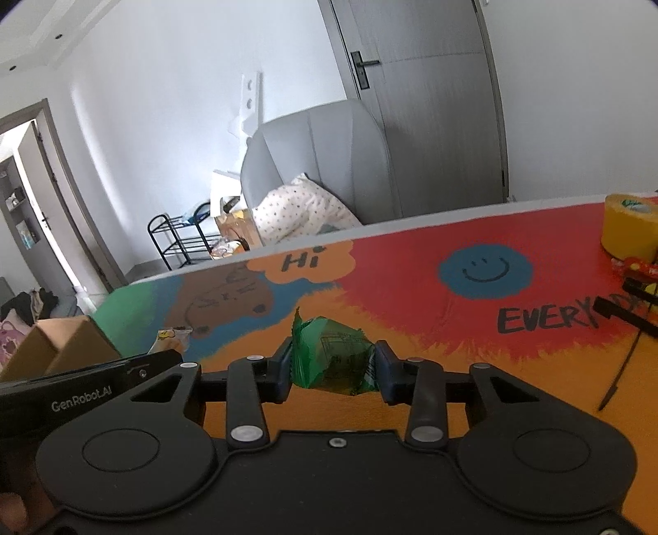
What's the z-distance of the point at (162, 227) from the camera in mm? Digits only.
2182
What's the camera's distance to the point at (371, 154) in mm? Digits only.
817
Farther one, the point at (270, 188) or the point at (353, 16)?
point at (353, 16)
